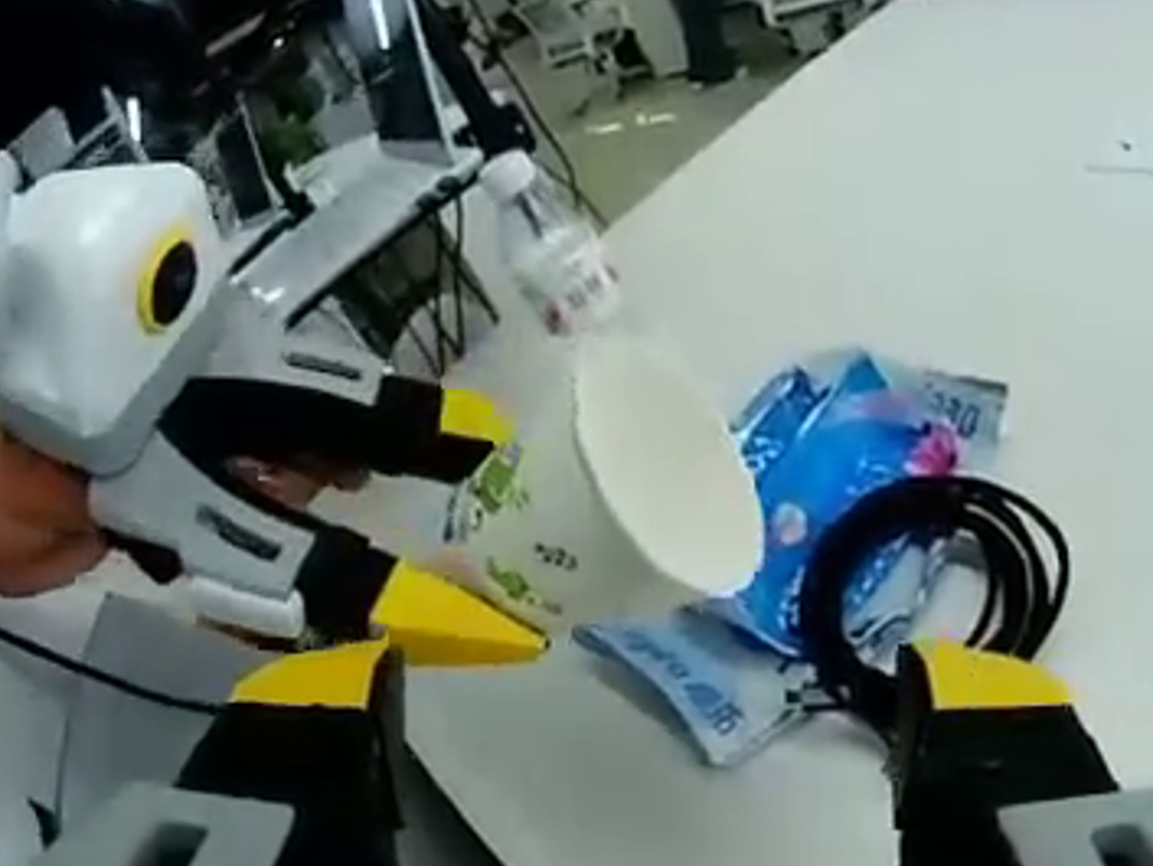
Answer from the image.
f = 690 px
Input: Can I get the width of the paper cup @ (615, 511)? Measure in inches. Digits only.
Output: 2.3
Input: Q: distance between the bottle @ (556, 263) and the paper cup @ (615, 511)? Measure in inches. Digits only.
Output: 11.0
